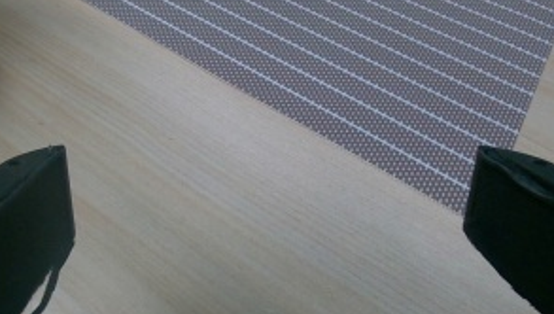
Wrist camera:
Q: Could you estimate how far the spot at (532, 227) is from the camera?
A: Roughly 7.8 cm.
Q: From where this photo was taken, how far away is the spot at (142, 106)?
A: Roughly 17.9 cm.
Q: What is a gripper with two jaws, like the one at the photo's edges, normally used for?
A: It is normally used for grasping and holding objects so they can be moved.
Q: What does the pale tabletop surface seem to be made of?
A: It seems to be made of light-coloured wood or a wood-look laminate.
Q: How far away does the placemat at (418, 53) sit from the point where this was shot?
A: Roughly 20.8 cm.
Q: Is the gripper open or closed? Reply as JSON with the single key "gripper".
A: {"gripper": "open"}
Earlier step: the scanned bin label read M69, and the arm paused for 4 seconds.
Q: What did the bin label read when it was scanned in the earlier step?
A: M69
